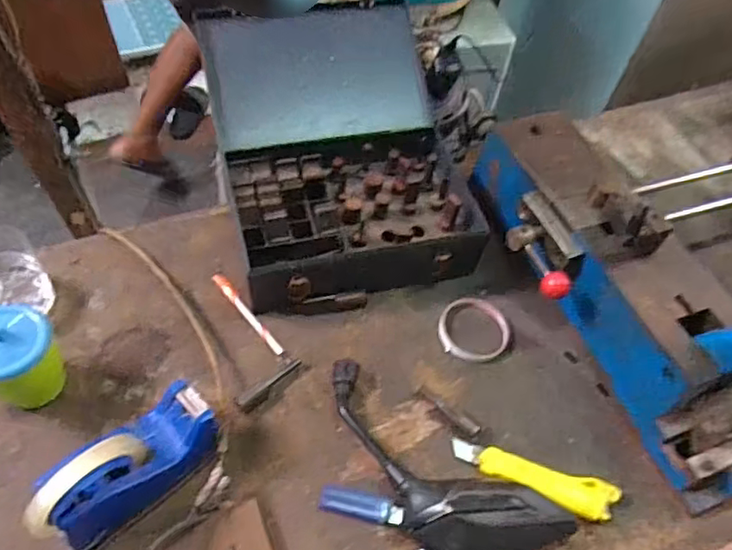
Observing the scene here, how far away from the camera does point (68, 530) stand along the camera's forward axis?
0.460 metres

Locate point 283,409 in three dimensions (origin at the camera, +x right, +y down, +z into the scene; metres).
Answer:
(-0.088, 0.144, 0.607)

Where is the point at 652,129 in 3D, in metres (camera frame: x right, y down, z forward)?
(0.483, -0.244, 0.987)

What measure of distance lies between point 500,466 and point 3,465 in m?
0.489

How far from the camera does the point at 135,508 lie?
50.6 centimetres

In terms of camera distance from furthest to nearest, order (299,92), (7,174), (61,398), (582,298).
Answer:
1. (7,174)
2. (299,92)
3. (582,298)
4. (61,398)

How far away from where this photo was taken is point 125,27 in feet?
6.846

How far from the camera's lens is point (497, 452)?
0.589 m

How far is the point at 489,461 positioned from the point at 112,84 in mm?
1889

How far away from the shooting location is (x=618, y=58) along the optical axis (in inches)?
46.34

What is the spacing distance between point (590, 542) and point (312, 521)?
10.69 inches

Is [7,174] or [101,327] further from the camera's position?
[7,174]

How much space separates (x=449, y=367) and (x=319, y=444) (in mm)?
174

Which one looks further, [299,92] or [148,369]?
[299,92]

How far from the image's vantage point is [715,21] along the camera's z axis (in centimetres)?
111.3

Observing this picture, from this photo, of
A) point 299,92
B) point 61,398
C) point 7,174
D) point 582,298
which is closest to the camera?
point 61,398

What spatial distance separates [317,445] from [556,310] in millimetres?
342

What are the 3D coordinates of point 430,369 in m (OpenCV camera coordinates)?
(0.073, 0.108, 0.655)

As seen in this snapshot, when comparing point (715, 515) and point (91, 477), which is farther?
point (715, 515)

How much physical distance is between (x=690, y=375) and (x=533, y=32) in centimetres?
97.8

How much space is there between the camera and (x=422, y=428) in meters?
0.614

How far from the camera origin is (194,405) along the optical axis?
51.9 cm

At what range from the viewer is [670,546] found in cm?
56.8
